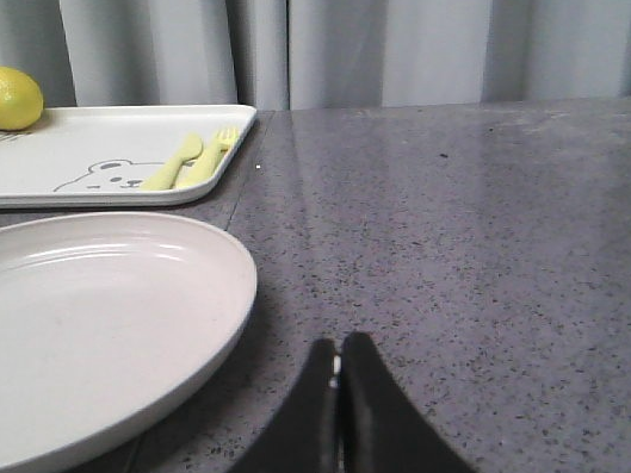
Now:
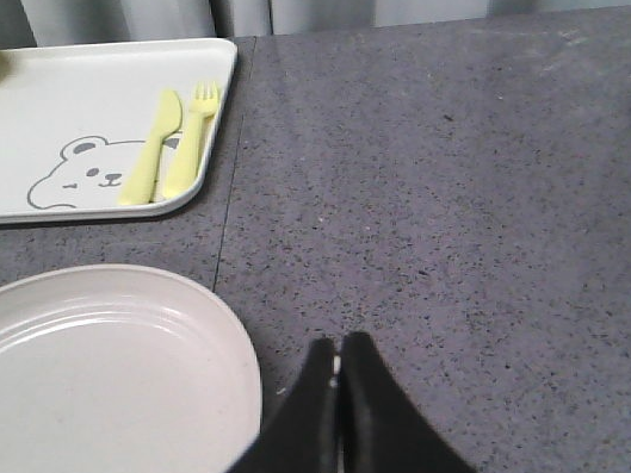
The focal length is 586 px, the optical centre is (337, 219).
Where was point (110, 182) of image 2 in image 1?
[130, 185]
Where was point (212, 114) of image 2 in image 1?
[229, 148]
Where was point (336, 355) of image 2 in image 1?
on the gripper
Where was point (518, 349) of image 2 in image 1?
[507, 288]
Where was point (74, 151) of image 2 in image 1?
[101, 168]
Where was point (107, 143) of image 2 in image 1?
[132, 164]
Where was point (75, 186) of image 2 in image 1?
[98, 187]
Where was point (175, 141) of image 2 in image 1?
[193, 163]
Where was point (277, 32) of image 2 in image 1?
[293, 108]
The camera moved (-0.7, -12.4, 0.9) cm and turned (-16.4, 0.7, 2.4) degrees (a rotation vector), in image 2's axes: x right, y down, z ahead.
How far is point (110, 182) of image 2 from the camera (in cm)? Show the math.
Same point in image 1: (130, 185)
Lens distortion: small
With the camera's turn undone = (130, 185) rotated by (16.4, -0.7, -2.4) degrees = (105, 18)
Shift in y = 18 - 182 = -164 px
Pixels from centre = 18 - 219 = -201 px
Depth = (focal length · move down - pixels from centre · move ahead) / shift = (586 · (-12.4) - (-201) · 0.9) / (-164) = (-7266.4 - (-180.9)) / (-164) = -7085.5 / (-164) = 43.2 cm
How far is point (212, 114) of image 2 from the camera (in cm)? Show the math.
Same point in image 1: (229, 148)
Lens distortion: small
With the camera's turn undone = (229, 148) rotated by (16.4, -0.7, -2.4) degrees = (206, -28)
Shift in y = -28 - 114 = -142 px
Pixels from centre = -28 - 219 = -247 px
Depth = (focal length · move down - pixels from centre · move ahead) / shift = (586 · (-12.4) - (-247) · 0.9) / (-142) = (-7266.4 - (-222.3)) / (-142) = -7044.1 / (-142) = 49.6 cm
